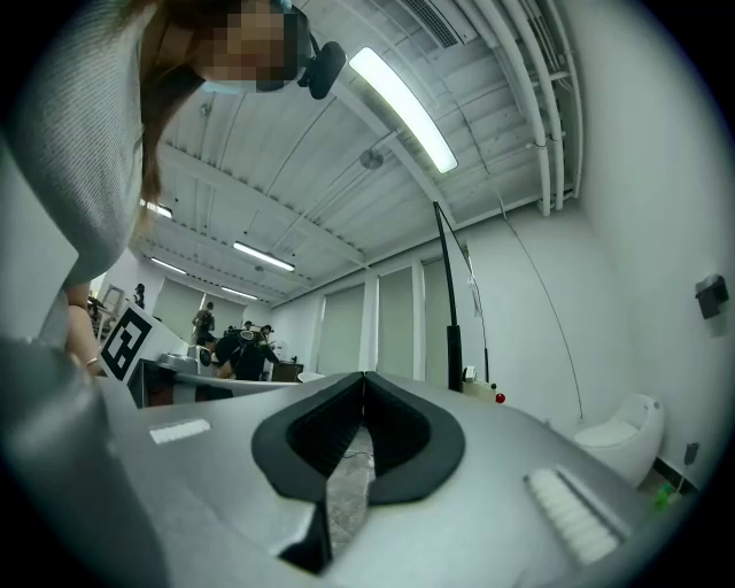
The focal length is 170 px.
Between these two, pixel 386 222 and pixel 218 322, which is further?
pixel 218 322

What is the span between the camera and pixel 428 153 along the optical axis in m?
1.139

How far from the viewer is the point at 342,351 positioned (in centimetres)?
315.1

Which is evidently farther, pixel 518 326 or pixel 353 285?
pixel 353 285

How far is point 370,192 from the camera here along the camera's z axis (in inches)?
74.33

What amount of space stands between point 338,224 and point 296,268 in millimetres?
1782

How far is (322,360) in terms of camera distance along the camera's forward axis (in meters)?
3.510

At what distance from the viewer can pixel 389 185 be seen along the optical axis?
178.0 cm

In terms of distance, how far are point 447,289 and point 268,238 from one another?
301.4 centimetres

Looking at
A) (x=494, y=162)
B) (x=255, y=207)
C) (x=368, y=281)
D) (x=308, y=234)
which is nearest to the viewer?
(x=494, y=162)

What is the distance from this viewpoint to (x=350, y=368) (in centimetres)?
287.8

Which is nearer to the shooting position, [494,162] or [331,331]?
[494,162]

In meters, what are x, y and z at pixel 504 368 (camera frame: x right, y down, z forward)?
(1.344, 0.764, 1.340)

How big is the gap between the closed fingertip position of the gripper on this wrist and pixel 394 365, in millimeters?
2504

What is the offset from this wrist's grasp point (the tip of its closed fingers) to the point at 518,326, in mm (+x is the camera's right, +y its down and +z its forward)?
(1501, 308, 1258)

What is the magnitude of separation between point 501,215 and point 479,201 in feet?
1.157

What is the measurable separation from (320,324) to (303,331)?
0.602 m

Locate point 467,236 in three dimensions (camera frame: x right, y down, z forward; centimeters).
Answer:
(135.1, -73.4, 207.1)

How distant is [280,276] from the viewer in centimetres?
378.7

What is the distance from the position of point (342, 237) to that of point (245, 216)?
5.220ft

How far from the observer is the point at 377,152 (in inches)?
45.43

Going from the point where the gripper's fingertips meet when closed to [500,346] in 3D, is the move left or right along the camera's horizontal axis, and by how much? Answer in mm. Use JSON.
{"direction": "right", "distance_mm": 1348}

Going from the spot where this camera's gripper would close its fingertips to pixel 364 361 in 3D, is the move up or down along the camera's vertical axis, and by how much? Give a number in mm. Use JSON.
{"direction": "down", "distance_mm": 1057}

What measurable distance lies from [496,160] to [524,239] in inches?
36.11

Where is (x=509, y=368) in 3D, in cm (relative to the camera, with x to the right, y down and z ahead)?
(137.5, 75.6, 130.7)

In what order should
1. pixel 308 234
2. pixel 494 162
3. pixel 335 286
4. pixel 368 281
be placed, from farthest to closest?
1. pixel 335 286
2. pixel 368 281
3. pixel 308 234
4. pixel 494 162

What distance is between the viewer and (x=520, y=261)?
1498 millimetres
